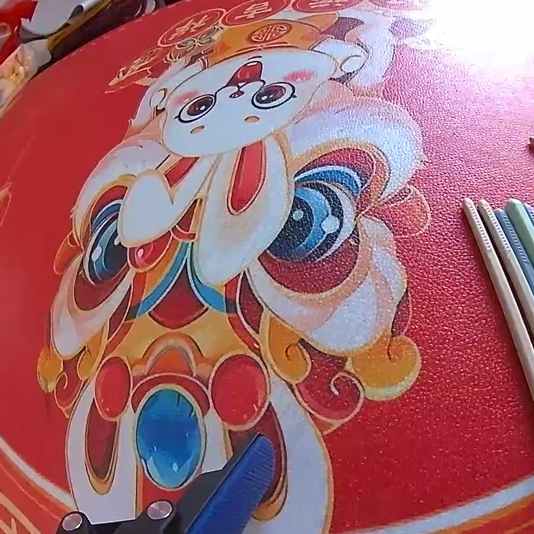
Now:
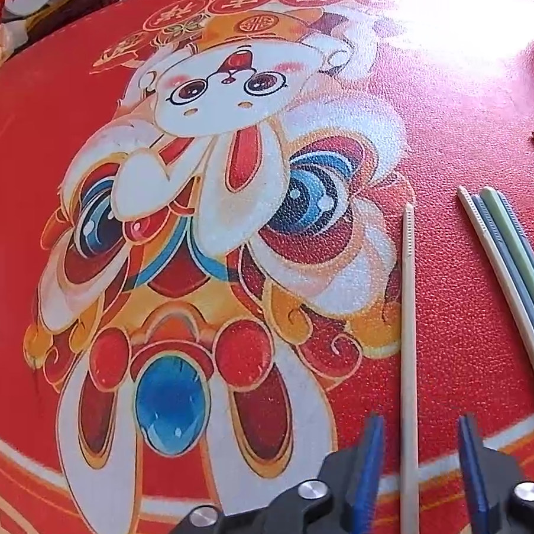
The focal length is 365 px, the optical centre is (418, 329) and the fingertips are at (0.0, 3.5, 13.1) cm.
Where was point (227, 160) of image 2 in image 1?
[230, 180]
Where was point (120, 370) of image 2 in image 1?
[122, 400]
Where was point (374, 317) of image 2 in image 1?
[378, 354]
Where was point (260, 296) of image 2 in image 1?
[257, 329]
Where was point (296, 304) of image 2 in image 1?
[294, 338]
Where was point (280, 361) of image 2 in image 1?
[275, 400]
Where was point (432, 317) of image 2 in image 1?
[445, 353]
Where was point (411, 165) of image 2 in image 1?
[427, 177]
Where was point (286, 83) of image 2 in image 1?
[295, 93]
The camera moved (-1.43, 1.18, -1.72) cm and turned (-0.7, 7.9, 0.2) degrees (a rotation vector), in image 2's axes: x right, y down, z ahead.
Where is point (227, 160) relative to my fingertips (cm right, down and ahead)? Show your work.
Same point in image 1: (230, 180)
Lens distortion: large, but it has little effect on this depth
Corrected for the turn = (230, 180) rotated by (0.7, -7.9, -0.2) degrees = (159, 162)
Disparity in x = 159 - 227 = -68 px
Pixels from centre = 159 - 418 = -259 px
Depth = (focal length * move right - pixels from centre * move ahead) / disparity = (365 * (-1.43) - (-259) * (-1.72)) / (-68) = (-521.95 - 445.48) / (-68) = -967.43 / (-68) = 14.2 cm
Right of the camera: about -9.0 cm
Down from the camera: about -8.0 cm
Offset = (right, down, depth) - fingertips = (-9.0, -8.0, 14.2) - (0.0, 3.5, 13.1) = (-9.0, -11.5, 1.1) cm
If I closed now, would that point be between the fingertips? no
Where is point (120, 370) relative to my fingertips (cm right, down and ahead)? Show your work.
Same point in image 1: (122, 400)
Lens distortion: too large to triangulate
Estimated depth: about 11.1 cm
Right of the camera: about -12.1 cm
Down from the camera: about 1.7 cm
Offset = (right, down, depth) - fingertips = (-12.1, 1.7, 11.1) - (0.0, 3.5, 13.1) = (-12.1, -1.8, -2.0) cm
If I closed now, would that point be between the fingertips? no
